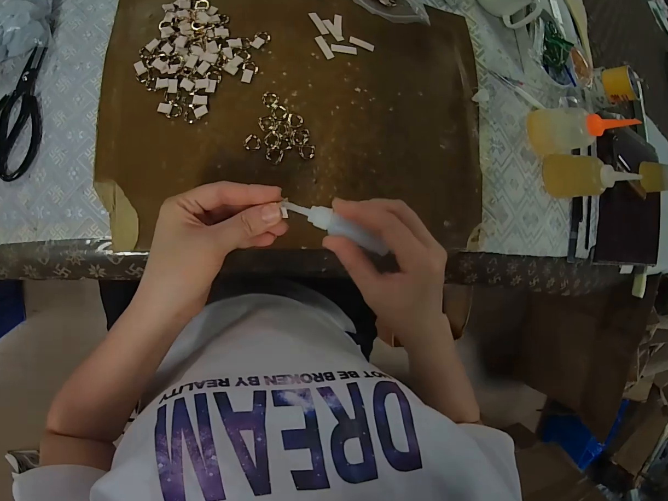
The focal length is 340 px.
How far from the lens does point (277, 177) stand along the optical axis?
328 millimetres

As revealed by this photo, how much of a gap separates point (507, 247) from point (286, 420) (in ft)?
1.265

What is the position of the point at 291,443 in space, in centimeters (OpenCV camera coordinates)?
(-2.3, 11.7, 18.0)

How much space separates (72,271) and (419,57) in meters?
0.484

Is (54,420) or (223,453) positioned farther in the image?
(54,420)

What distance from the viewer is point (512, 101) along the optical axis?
0.432m

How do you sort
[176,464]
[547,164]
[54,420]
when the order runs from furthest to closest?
[547,164] > [54,420] > [176,464]

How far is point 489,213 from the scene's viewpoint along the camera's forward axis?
16.31 inches

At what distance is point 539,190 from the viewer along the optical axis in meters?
0.463

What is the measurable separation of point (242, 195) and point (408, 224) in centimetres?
12.4

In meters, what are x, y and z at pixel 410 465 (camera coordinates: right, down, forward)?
(0.057, 0.142, 0.190)

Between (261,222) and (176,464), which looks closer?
(176,464)

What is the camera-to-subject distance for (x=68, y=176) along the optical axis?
0.267 metres

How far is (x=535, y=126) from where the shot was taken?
0.446 metres

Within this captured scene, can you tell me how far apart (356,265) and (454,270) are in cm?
21.4

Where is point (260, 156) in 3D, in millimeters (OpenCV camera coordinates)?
(-71, -94, 320)

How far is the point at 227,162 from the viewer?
12.34 inches

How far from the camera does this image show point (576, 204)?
495 mm

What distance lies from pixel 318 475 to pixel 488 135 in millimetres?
443

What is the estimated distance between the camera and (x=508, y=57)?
42.5cm

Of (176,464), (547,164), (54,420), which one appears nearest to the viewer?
(176,464)

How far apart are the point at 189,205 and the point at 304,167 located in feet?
0.457
